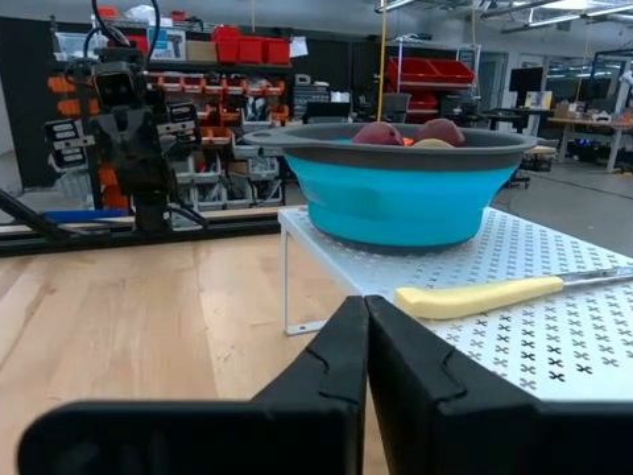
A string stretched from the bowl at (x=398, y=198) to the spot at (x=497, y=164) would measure 66 millimetres.
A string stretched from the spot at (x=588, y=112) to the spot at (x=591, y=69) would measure 543 millimetres.
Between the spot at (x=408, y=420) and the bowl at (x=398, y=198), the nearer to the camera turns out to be the spot at (x=408, y=420).
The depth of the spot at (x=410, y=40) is 4836 millimetres.
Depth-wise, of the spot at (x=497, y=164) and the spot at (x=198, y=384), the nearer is the spot at (x=497, y=164).
